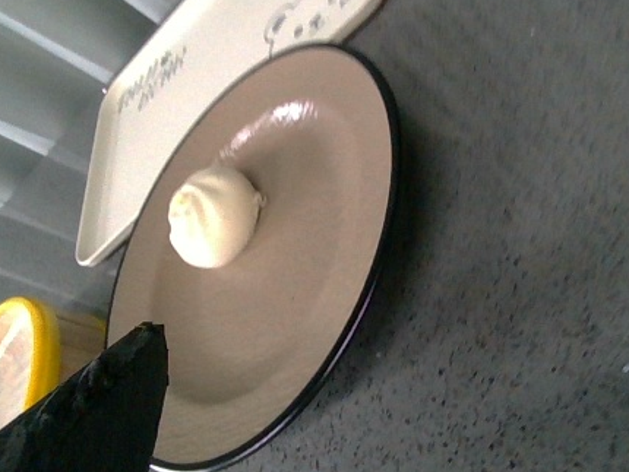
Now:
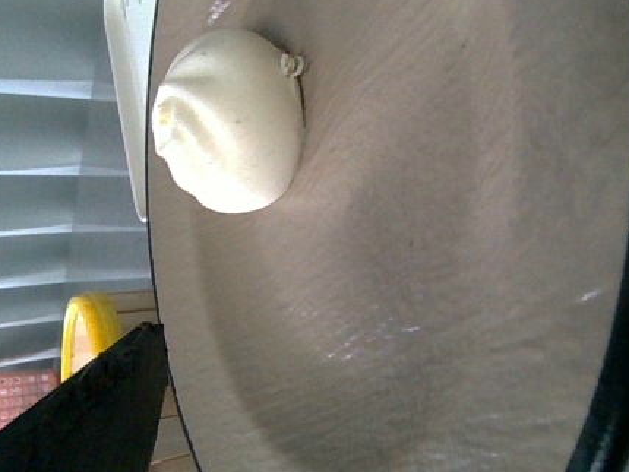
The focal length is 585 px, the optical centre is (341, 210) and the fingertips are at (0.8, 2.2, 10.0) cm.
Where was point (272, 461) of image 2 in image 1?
[175, 401]
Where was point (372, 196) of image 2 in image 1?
[280, 274]
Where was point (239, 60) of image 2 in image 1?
[234, 188]
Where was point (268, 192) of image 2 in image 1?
[222, 259]
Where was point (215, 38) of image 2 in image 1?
[225, 171]
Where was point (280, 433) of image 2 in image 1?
[184, 389]
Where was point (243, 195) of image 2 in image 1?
[209, 257]
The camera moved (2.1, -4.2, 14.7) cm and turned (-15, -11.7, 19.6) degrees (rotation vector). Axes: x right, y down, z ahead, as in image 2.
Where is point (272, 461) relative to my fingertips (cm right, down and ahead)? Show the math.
In image 1: (175, 401)
Lens distortion: small
Without the rotation = (175, 401) rotated by (15, 11.7, -19.6) degrees = (345, 262)
Parallax in y = 262 - 461 = -199 px
Pixels from centre = 262 - 210 = 52 px
Depth = (focal length * move down - pixels from centre * move ahead) / parallax = (585 * (-4.2) - 52 * 14.7) / (-199) = (-2457 - 764.4) / (-199) = -3221.4 / (-199) = 16.2 cm
Right of the camera = (x - centre x) * depth / focal length = (272 - 341) * 16.2 / 585 = -1.9 cm
Down from the camera = (y - centre y) * depth / focal length = (461 - 210) * 16.2 / 585 = 7.0 cm
Offset = (right, down, depth) - fingertips = (-1.9, 7.0, 16.2) - (0.8, 2.2, 10.0) = (-2.7, 4.8, 6.2) cm
Would the fingertips close on that exact spot? no
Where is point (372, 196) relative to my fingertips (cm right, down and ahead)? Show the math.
In image 1: (280, 274)
Lens distortion: small
Without the rotation = (280, 274) rotated by (15, 11.7, -19.6) degrees = (397, 119)
Parallax in y = 119 - 196 = -77 px
Pixels from centre = 119 - 210 = -91 px
Depth = (focal length * move down - pixels from centre * move ahead) / parallax = (585 * (-4.2) - (-91) * 14.7) / (-77) = (-2457 - (-1337.7)) / (-77) = -1119.3 / (-77) = 14.5 cm
Right of the camera = (x - centre x) * depth / focal length = (372 - 341) * 14.5 / 585 = 0.8 cm
Down from the camera = (y - centre y) * depth / focal length = (196 - 210) * 14.5 / 585 = -0.3 cm
Offset = (right, down, depth) - fingertips = (0.8, -0.3, 14.5) - (0.8, 2.2, 10.0) = (0.0, -2.5, 4.5) cm
Would the fingertips close on that exact spot? no
